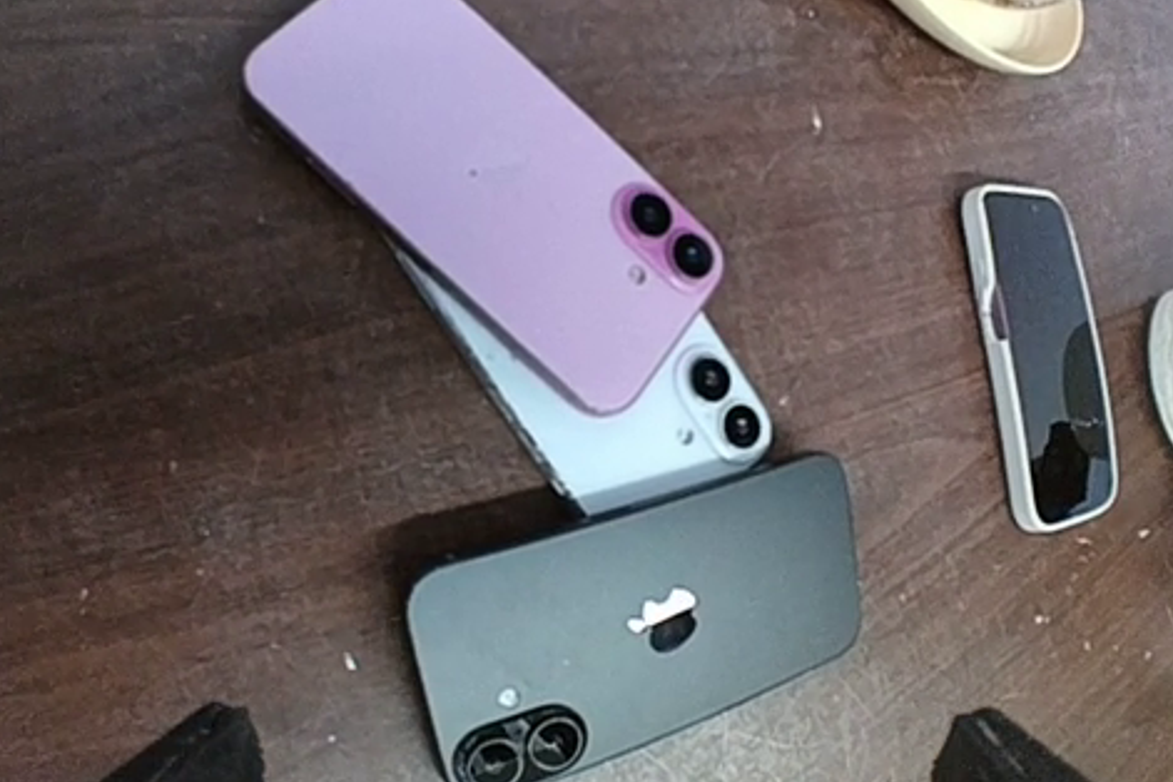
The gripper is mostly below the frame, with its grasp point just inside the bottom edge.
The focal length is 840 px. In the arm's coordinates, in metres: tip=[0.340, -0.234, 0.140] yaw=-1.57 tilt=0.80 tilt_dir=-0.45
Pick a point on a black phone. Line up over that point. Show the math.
Black phone: pixel (606, 633)
Where the gripper would land: (404, 662)
Error right in the picture ≈ 0.056 m
Error up in the picture ≈ 0.008 m
Picture right, in the arm's axes = (cos(yaw), sin(yaw)) = (cos(-1.57), sin(-1.57)) = (0.001, -1.000)
Picture up, in the arm's axes = (-sin(yaw), cos(yaw)) = (1.000, 0.001)
Move = error right × picture right + error up × picture up = 0.056 × (0.001, -1.000) + 0.008 × (1.000, 0.001) = (0.008, -0.056) m
New position = tip + move = (0.340, -0.234) + (0.008, -0.056) = (0.348, -0.290) m
Length of the move = √(0.008² + (-0.056)²) = 0.057 m
Lined up to begin with (within 0.02 m)? 0.057 ≥ 0.02, so no
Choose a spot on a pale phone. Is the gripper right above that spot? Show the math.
Pale phone: pixel (696, 432)
Where the gripper would land: (404, 662)
Error right in the picture ≈ 0.086 m
Error up in the picture ≈ 0.067 m
Picture right, in the arm's axes = (cos(yaw), sin(yaw)) = (cos(-1.57), sin(-1.57)) = (0.001, -1.000)
Picture up, in the arm's axes = (-sin(yaw), cos(yaw)) = (1.000, 0.001)
Move = error right × picture right + error up × picture up = 0.086 × (0.001, -1.000) + 0.067 × (1.000, 0.001) = (0.067, -0.086) m
New position = tip + move = (0.340, -0.234) + (0.067, -0.086) = (0.407, -0.320) m
Length of the move = √(0.067² + (-0.086)²) = 0.109 m
Lined up (within 0.02 m)? 0.109 ≥ 0.02, so no
